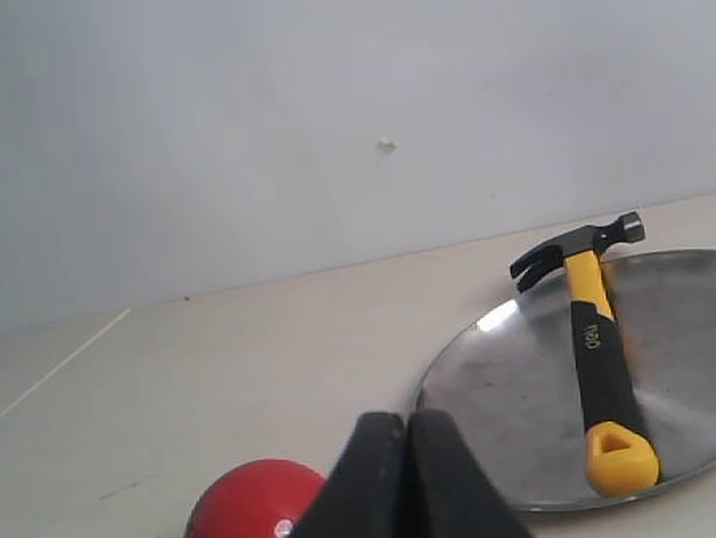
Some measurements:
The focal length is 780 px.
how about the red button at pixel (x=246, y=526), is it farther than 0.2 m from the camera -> Yes.
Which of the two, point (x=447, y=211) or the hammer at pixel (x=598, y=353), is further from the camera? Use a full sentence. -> Of point (x=447, y=211) and the hammer at pixel (x=598, y=353), the more distant from the viewpoint is point (x=447, y=211).
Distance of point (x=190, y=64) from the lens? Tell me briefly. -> Point (x=190, y=64) is at a depth of 0.817 m.
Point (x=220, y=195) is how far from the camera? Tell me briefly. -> From the lens, point (x=220, y=195) is about 0.903 m away.
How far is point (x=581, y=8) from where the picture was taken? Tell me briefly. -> The image puts point (x=581, y=8) at a depth of 0.634 m.
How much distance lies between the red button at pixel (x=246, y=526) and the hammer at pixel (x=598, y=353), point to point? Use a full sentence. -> Measured point to point, the red button at pixel (x=246, y=526) and the hammer at pixel (x=598, y=353) are 0.212 m apart.
